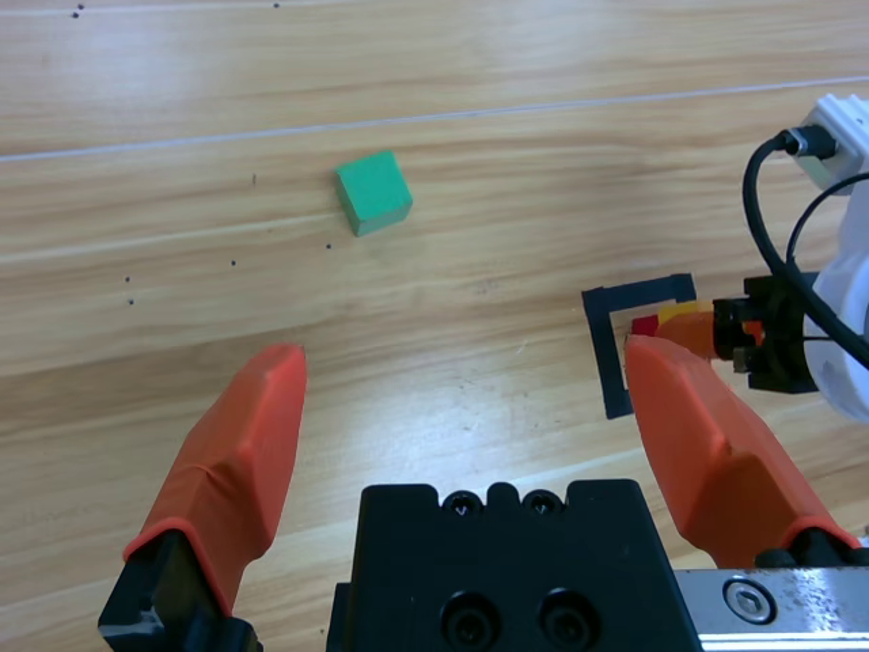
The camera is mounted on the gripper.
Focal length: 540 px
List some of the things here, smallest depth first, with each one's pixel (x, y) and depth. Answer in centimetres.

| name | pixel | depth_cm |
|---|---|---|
| green cube | [374, 194] | 35.6 |
| red block | [646, 326] | 41.7 |

